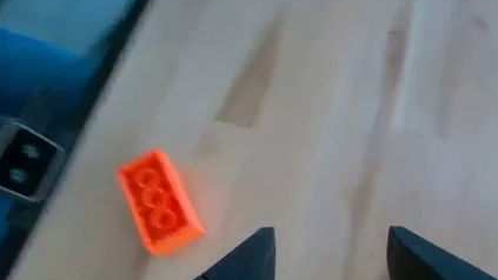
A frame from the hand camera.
[request] I'm aiming for the yellow-orange studded plastic brick: left or right from here?
[reply] left
[request] Approach-axis distance from fingertips to the yellow-orange studded plastic brick, please. In meters, please.
[reply] 0.123 meters
